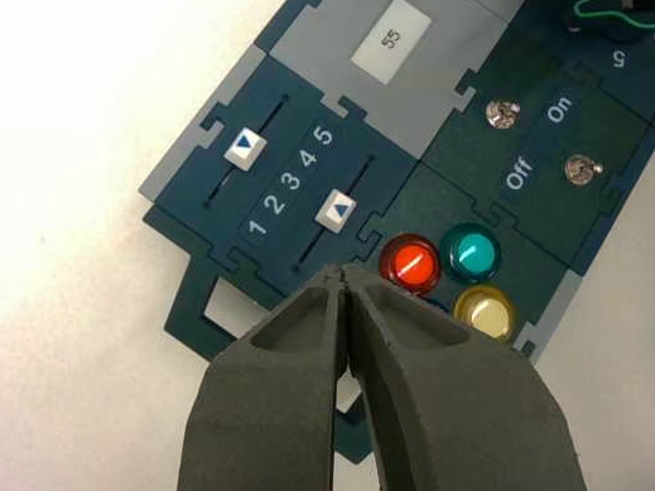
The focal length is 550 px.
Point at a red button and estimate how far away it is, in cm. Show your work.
Pixel: (409, 270)
Edges: (385, 247), (438, 276)
Size in the image = √((438 − 385)² + (276 − 247)²) = 60 px
Real size ≈ 3.1 cm
Distance from the camera = focal length × real size / size in the image = 550 × 3.1 / 60 = 28.4 cm
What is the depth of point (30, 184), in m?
0.355
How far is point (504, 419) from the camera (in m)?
0.071
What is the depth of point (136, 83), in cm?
37.3
